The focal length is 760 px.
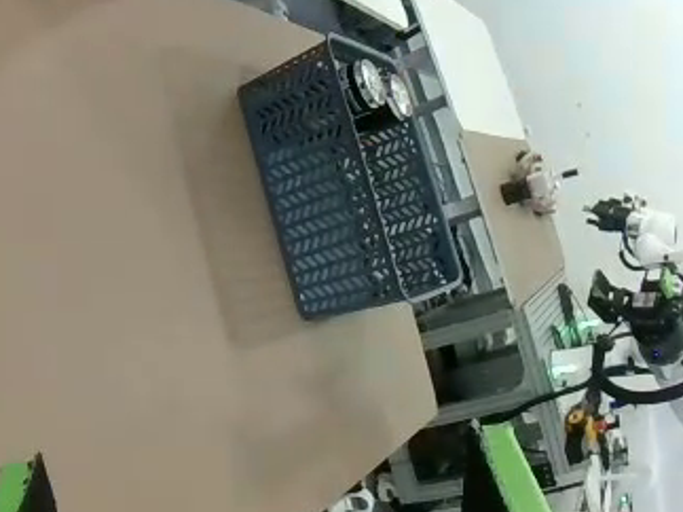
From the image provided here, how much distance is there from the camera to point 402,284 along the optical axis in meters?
0.797

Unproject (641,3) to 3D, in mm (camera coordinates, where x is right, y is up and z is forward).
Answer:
(1649, 1338, 3780)

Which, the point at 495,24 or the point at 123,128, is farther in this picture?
the point at 495,24

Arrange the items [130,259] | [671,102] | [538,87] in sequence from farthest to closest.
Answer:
[538,87], [671,102], [130,259]

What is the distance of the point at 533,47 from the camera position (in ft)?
13.383

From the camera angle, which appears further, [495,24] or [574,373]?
[495,24]

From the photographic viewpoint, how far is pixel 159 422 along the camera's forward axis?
0.586 metres

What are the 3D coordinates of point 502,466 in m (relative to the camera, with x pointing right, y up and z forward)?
(0.029, -0.037, 0.129)

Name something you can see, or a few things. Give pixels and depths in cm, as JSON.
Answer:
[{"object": "basket", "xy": [324, 197], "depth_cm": 80.0}, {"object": "cans", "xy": [362, 81], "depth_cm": 81.4}]

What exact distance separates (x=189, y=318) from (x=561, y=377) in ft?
7.390

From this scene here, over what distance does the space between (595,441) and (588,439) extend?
0.119 feet

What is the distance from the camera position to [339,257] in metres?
0.795

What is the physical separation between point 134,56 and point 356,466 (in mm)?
509

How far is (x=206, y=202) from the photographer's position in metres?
0.732

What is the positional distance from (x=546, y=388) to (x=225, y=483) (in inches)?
82.99

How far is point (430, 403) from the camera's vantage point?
3.635ft

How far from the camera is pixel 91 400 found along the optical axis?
52.7cm

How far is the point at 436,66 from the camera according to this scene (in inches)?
101.64
